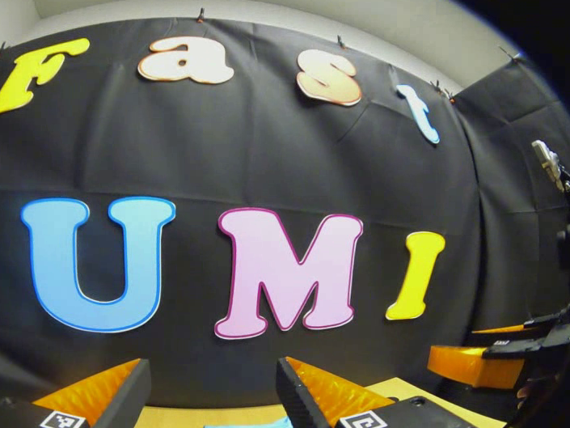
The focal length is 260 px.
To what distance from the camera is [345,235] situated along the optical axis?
0.621 meters

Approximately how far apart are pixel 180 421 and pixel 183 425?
2.1 cm

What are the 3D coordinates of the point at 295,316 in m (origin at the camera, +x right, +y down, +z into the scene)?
(0.032, 0.256, 0.546)

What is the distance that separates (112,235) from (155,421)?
1.824ft

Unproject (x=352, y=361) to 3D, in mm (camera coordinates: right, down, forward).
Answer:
(221, 456, 622)

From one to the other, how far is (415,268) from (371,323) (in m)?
0.224

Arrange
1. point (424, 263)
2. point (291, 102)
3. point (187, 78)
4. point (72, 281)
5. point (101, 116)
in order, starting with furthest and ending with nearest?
1. point (424, 263)
2. point (291, 102)
3. point (187, 78)
4. point (101, 116)
5. point (72, 281)

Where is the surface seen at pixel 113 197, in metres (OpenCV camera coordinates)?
(-0.324, -0.046, 0.426)

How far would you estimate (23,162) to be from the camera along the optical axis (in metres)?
0.338

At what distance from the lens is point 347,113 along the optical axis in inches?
26.57

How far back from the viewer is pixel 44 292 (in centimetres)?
33.0

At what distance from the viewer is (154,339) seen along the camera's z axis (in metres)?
0.420

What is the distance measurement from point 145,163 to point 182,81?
0.264 m

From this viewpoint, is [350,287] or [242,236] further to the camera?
[350,287]

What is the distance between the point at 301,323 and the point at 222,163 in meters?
0.440

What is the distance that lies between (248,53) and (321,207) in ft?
1.747

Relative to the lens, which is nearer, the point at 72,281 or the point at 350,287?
the point at 72,281

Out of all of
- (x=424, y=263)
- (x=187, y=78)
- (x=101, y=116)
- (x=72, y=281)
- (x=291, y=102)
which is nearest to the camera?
(x=72, y=281)

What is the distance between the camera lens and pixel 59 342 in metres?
0.329

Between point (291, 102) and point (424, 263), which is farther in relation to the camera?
point (424, 263)

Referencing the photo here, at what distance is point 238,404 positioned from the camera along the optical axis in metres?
0.503

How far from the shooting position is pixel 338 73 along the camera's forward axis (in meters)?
0.698

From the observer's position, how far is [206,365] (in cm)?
46.1
